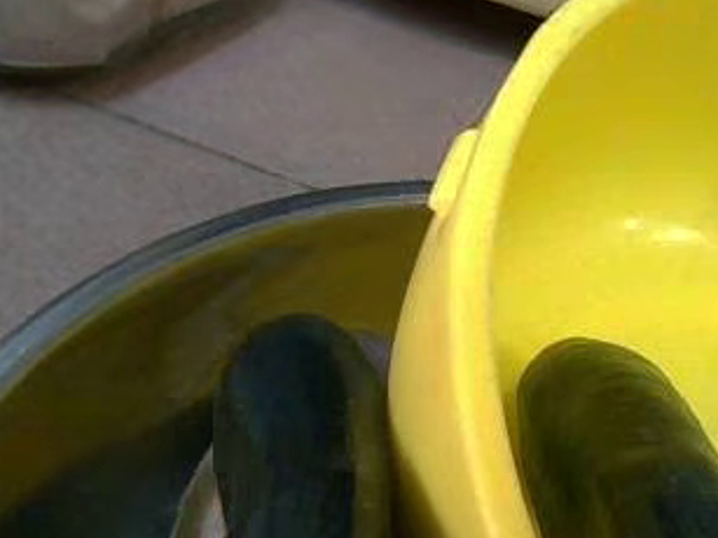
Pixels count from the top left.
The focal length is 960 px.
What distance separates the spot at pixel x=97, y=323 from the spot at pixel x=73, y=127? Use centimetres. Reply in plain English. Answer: The actual distance between the spot at pixel x=97, y=323 and the spot at pixel x=73, y=127 is close to 10.5cm.
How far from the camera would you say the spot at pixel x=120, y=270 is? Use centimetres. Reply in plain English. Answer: In camera coordinates, the spot at pixel x=120, y=270 has a depth of 15.6cm.
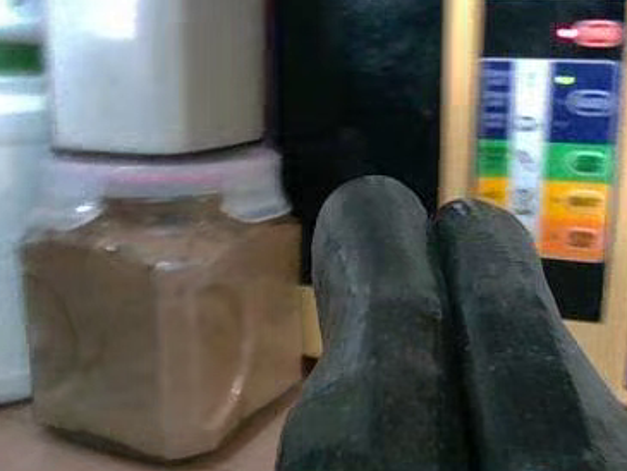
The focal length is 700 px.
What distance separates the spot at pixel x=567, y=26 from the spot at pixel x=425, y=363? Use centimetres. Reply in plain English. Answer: The actual distance between the spot at pixel x=567, y=26 and the spot at pixel x=425, y=363 is close to 30.6cm.
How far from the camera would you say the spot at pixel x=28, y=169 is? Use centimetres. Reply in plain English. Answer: In camera coordinates, the spot at pixel x=28, y=169 has a depth of 38.1cm.
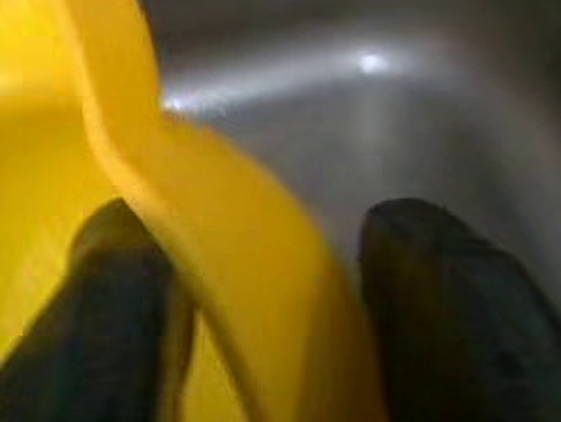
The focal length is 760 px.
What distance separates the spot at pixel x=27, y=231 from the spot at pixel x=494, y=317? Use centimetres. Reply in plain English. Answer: The actual distance between the spot at pixel x=27, y=231 and the spot at pixel x=494, y=317 is close to 9.7cm.
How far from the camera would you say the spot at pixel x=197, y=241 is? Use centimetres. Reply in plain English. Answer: In camera coordinates, the spot at pixel x=197, y=241 has a depth of 7.3cm.
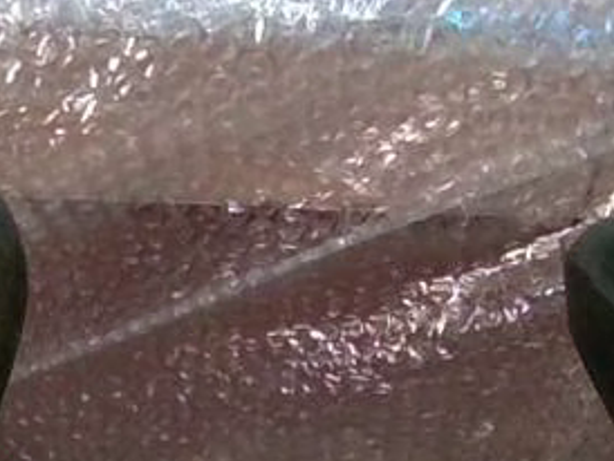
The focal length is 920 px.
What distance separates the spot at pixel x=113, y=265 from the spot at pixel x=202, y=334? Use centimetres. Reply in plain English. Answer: The actual distance between the spot at pixel x=113, y=265 and the spot at pixel x=202, y=334 is close to 5.0cm.
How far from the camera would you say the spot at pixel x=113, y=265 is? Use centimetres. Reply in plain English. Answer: In camera coordinates, the spot at pixel x=113, y=265 has a depth of 31.3cm.
